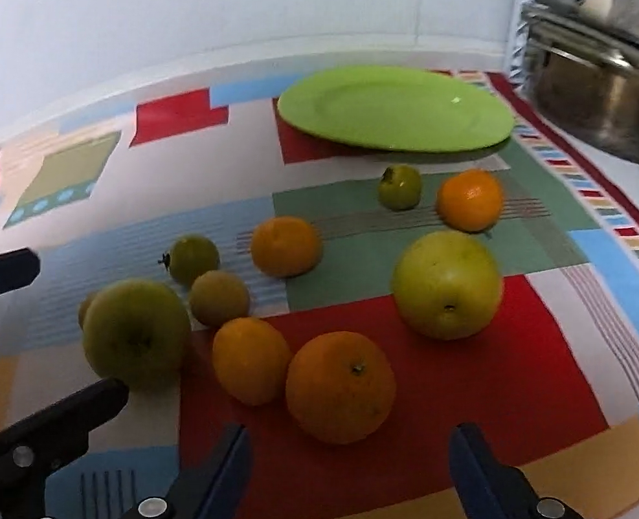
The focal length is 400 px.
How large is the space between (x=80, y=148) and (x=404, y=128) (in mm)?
354

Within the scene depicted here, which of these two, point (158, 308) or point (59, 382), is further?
point (59, 382)

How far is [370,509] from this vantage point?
0.407ft

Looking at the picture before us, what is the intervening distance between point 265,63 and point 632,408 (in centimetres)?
46.1

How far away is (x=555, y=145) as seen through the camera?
33.7 cm

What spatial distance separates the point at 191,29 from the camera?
38.7cm

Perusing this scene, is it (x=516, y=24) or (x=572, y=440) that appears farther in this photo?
(x=516, y=24)

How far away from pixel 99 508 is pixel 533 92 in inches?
21.34

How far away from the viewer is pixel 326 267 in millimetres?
218

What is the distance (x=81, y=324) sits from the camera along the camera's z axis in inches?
6.99

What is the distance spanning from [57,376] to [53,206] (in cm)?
20.0

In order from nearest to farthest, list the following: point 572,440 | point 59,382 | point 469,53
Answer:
point 572,440 → point 59,382 → point 469,53

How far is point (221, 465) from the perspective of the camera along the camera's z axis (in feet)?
0.29

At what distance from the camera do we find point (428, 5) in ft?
1.34

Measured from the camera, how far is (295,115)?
1.112ft

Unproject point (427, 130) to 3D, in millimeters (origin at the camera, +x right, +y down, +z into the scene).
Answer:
(93, -117, 334)

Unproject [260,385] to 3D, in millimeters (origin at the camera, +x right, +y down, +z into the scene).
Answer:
(-23, 48, 148)

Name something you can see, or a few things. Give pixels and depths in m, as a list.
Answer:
- dull green apple (136, 333): 0.146 m
- smaller orange (252, 359): 0.149 m
- yellow-green apple (447, 285): 0.154 m
- patchwork cloth (572, 395): 0.150 m
- steel pot (605, 110): 0.312 m
- green plate (397, 120): 0.353 m
